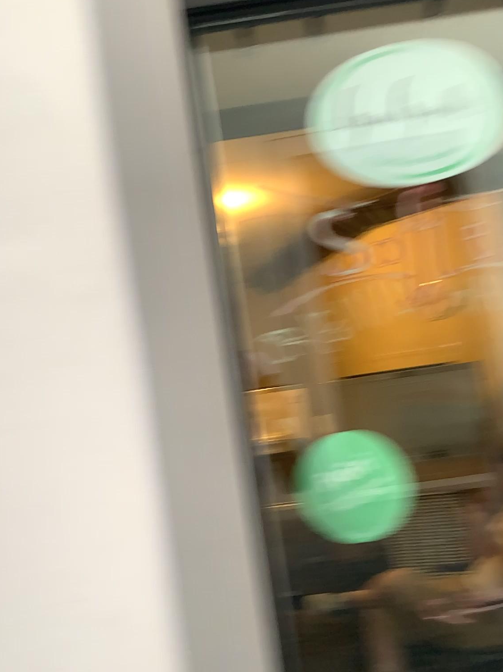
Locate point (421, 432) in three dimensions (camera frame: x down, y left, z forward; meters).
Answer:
(0.49, -0.87, 3.70)

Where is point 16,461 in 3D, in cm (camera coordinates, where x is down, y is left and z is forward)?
(27, 50, 149)

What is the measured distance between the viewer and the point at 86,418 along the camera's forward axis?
1491 mm

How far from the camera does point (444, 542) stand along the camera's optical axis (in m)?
3.56

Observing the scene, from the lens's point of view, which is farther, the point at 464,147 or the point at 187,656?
the point at 464,147

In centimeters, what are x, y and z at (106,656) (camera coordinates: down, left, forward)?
(66, 30, 146)

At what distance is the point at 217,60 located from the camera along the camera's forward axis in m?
2.28

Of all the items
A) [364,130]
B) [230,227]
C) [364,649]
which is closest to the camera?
[364,130]

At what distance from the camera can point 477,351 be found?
14.1 ft

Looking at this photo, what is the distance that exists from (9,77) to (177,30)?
0.41 meters

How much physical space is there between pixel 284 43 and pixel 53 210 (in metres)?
1.11

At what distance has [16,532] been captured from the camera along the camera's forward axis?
1.48 meters

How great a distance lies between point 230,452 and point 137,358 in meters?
0.31

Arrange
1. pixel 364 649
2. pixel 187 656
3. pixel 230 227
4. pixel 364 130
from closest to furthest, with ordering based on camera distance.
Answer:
pixel 187 656, pixel 364 130, pixel 364 649, pixel 230 227

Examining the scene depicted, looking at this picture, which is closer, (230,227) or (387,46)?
(387,46)

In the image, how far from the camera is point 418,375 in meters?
3.74

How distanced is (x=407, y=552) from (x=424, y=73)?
258 cm

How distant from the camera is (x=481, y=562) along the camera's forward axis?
314 centimetres

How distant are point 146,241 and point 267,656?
99 cm

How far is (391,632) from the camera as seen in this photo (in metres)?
3.13

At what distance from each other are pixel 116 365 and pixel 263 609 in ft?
2.39

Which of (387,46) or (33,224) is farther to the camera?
(387,46)

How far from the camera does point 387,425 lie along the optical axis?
12.4ft
